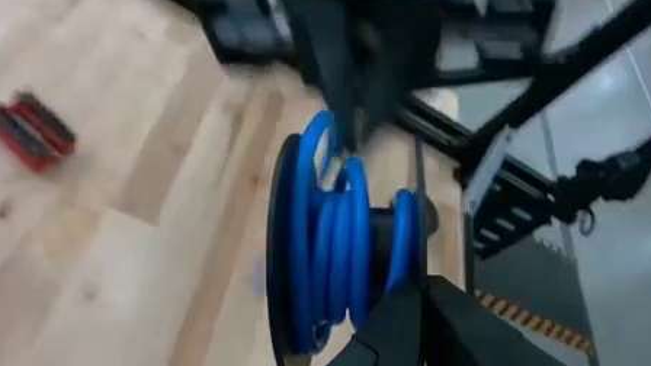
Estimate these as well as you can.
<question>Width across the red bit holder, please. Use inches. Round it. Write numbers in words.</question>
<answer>two inches</answer>
